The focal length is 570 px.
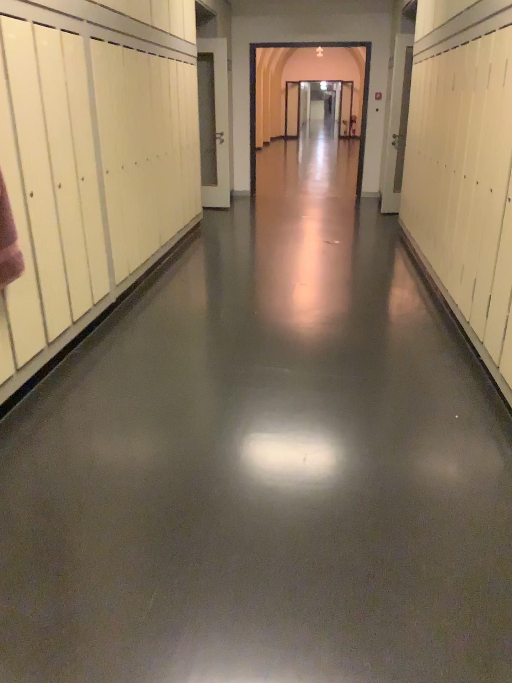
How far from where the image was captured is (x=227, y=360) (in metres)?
3.32

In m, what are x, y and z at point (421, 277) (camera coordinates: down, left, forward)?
(-0.49, -1.43, 4.90)

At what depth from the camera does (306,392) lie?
2.95 meters

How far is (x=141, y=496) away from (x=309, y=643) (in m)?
0.87

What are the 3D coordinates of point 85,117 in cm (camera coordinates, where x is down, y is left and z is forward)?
(-131, 102, 343)

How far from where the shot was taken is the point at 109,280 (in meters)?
3.97

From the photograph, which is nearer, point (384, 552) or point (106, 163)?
point (384, 552)

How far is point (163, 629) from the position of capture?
162cm

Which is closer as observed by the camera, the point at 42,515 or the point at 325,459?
the point at 42,515

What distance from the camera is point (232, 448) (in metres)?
2.49

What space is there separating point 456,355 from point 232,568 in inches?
81.6

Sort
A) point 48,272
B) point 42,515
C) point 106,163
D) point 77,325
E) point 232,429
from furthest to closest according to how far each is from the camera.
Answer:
point 106,163
point 77,325
point 48,272
point 232,429
point 42,515

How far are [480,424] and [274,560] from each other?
1.28 meters

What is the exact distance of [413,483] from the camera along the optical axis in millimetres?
2244

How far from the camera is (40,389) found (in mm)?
2961

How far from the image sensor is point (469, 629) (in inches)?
63.8

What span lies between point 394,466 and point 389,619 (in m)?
0.76

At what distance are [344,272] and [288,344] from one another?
1.65 m

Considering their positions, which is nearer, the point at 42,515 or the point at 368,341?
the point at 42,515

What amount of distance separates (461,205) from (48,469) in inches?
111

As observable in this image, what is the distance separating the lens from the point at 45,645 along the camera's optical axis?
158cm

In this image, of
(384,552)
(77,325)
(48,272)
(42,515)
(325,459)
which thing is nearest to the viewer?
(384,552)

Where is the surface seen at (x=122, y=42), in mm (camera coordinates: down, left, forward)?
(-2022, 918, 3955)
